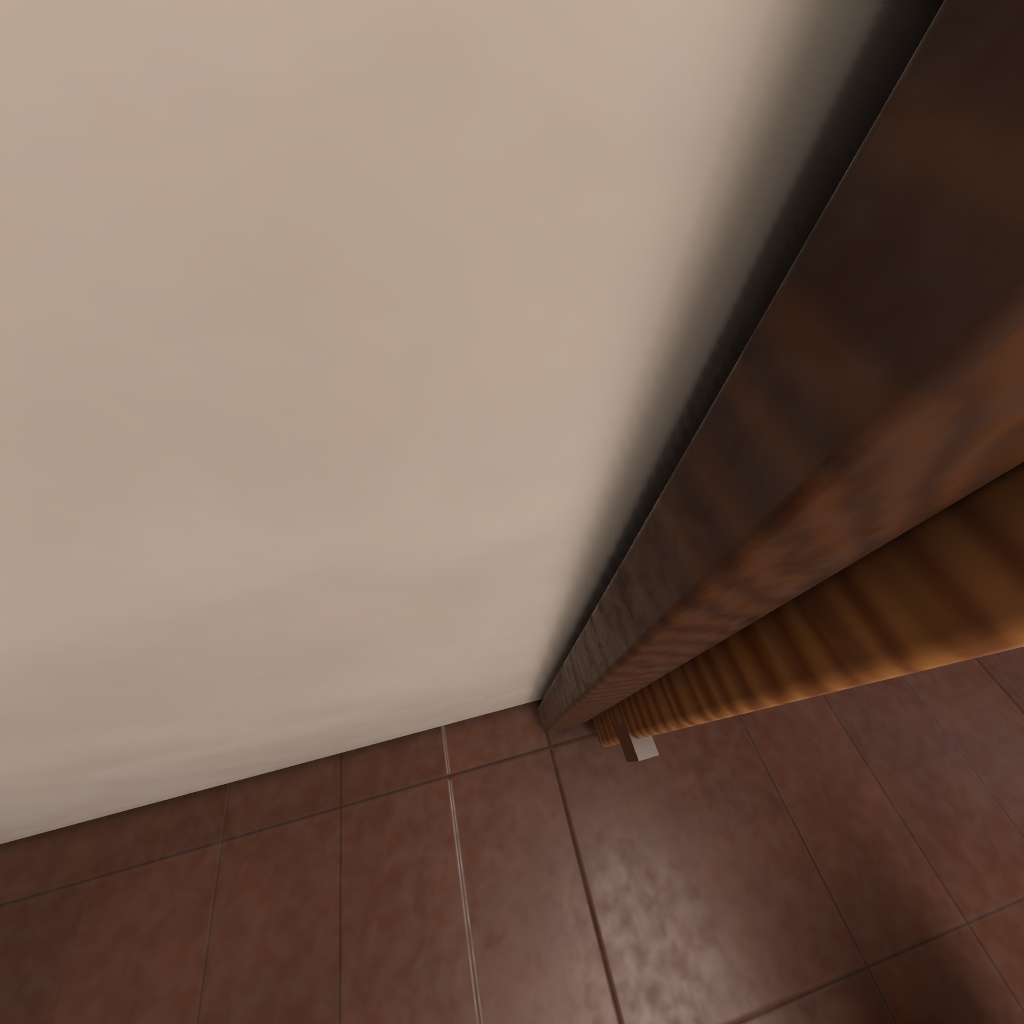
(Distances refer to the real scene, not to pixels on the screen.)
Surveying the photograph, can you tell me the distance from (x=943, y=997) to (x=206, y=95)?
1.923 meters

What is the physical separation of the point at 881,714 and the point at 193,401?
192.6 centimetres

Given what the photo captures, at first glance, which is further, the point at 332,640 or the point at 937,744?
the point at 937,744

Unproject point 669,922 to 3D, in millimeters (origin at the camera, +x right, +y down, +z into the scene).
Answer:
(412, 1073, 1000)

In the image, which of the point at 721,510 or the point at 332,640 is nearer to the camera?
the point at 721,510

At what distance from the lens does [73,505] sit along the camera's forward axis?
0.660ft

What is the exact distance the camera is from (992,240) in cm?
10.3

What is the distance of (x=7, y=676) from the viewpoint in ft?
1.078

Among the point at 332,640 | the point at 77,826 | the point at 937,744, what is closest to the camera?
the point at 332,640

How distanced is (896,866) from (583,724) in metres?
0.913

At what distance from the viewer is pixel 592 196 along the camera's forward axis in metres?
0.144

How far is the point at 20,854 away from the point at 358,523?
1726 millimetres

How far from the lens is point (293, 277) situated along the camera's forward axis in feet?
0.466

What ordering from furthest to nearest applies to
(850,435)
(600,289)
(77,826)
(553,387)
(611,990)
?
(77,826) → (611,990) → (553,387) → (600,289) → (850,435)

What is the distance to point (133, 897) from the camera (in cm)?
100.3

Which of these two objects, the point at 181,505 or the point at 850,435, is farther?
the point at 181,505

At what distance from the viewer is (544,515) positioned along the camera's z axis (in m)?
0.324

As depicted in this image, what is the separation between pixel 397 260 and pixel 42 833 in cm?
186.0

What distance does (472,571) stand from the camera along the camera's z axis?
378 mm

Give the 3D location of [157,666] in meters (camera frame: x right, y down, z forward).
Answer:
(-0.355, 0.154, 0.383)

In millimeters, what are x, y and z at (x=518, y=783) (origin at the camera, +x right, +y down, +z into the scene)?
(20, 823, 1159)

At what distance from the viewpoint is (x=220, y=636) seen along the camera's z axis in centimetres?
36.2

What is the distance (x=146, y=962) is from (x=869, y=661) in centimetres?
166.8
